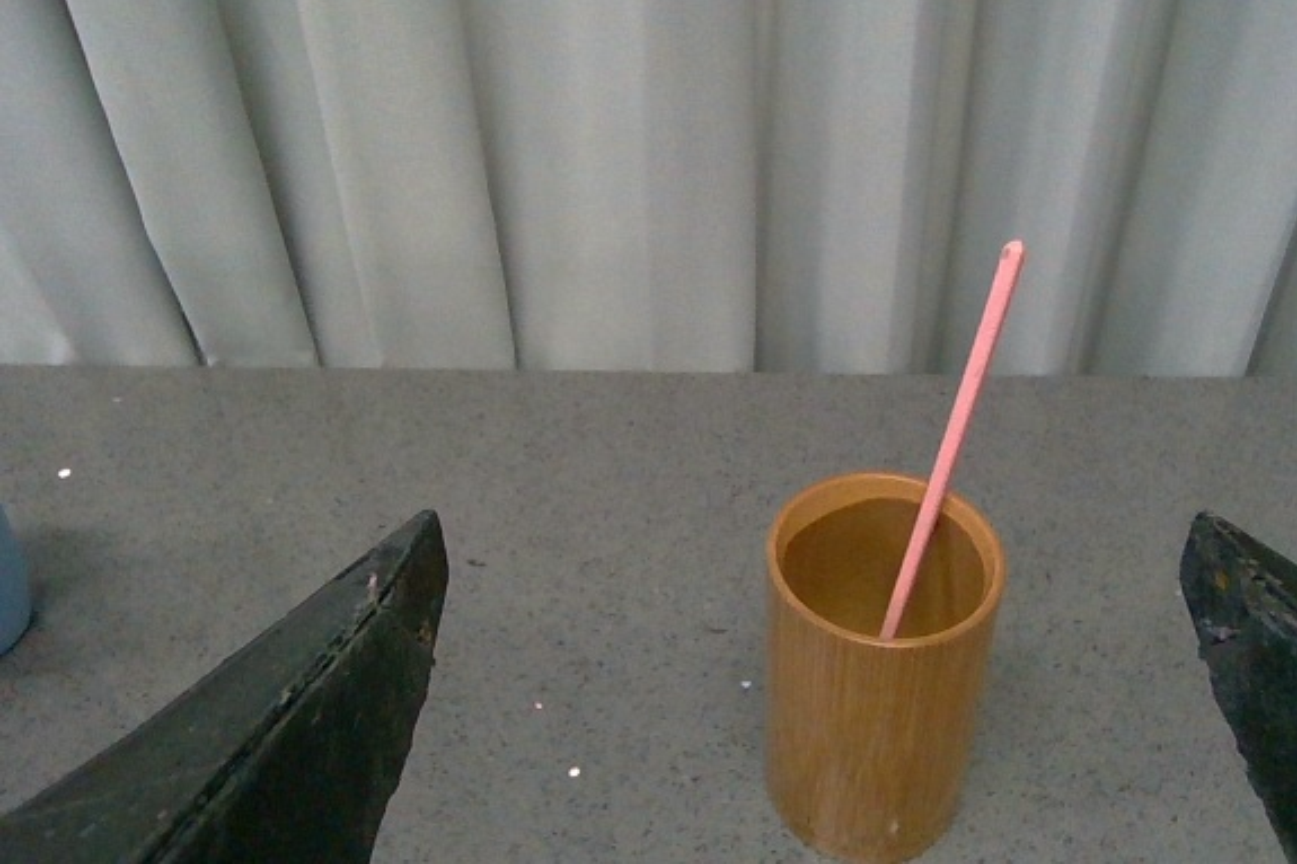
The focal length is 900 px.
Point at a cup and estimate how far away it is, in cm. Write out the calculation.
Pixel: (869, 716)
Edges: (770, 667), (984, 667)
Apparent span = 984 - 770 = 214 px
Actual span ≈ 7.2 cm
Depth = focal length · actual span / apparent span = 900 · 7.2 / 214 = 30.3 cm
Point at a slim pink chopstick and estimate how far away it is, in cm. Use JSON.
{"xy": [1009, 265], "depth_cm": 27.5}
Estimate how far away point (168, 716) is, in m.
0.069
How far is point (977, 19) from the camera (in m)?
0.558
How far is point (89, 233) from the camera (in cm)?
59.0
